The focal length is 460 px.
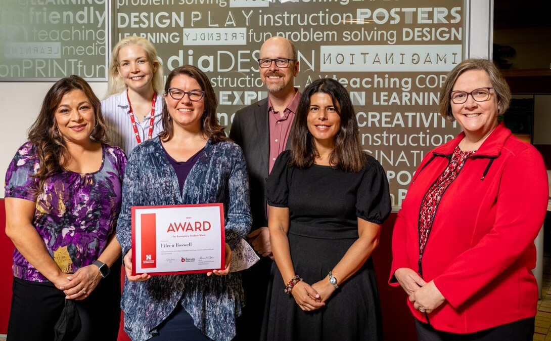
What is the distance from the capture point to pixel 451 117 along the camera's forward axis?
5.92 ft

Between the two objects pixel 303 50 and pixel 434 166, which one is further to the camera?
pixel 303 50

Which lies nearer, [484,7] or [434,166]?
[434,166]

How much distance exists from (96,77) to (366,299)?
2.58 metres

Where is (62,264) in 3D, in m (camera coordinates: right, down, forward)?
(-0.87, 0.38, 1.88)

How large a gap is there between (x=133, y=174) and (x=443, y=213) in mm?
1162

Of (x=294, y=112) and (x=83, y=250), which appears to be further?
(x=294, y=112)

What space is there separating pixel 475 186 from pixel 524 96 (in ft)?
20.7

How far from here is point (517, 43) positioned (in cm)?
798

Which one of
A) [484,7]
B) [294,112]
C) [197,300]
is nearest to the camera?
[197,300]

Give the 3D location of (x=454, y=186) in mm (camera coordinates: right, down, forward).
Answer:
(630, 58, 1626)

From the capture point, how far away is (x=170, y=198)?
1782mm

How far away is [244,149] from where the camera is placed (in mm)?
2535

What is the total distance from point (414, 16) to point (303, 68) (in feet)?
2.67

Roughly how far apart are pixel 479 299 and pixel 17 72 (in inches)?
134

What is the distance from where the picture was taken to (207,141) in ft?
6.25

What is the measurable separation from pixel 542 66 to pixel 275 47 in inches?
280

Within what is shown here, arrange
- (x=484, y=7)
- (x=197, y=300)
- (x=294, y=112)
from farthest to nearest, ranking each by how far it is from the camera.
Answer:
1. (x=484, y=7)
2. (x=294, y=112)
3. (x=197, y=300)

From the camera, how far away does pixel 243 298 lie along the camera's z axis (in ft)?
6.31

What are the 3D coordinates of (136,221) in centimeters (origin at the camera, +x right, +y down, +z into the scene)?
(-48, 17, 158)

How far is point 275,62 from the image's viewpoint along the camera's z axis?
2.49 meters

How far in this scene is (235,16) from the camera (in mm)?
3258

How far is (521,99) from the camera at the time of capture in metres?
6.94
